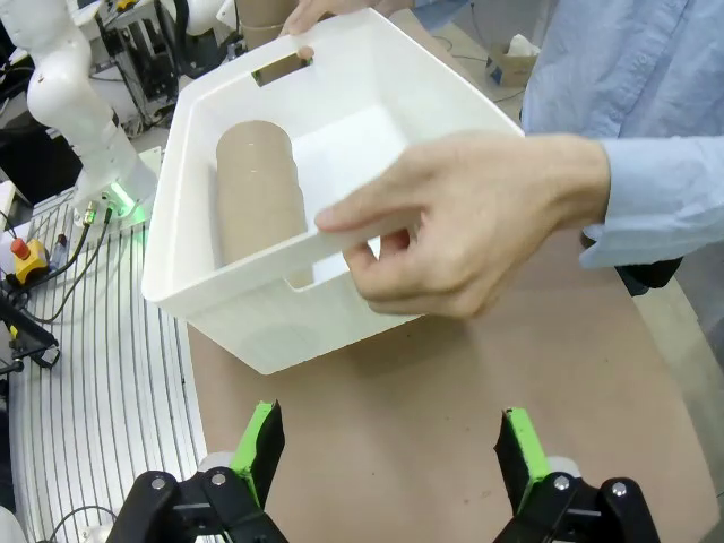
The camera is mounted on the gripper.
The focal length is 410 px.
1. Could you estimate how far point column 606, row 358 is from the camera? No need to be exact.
Approximately 45 cm.
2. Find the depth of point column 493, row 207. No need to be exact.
Depth: 18 cm.
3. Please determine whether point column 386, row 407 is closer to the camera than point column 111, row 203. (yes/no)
yes
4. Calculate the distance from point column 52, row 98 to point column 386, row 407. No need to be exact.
I get 70 cm.
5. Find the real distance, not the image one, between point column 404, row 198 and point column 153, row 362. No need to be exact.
Roughly 61 cm in a straight line.
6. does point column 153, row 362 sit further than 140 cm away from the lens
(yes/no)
no
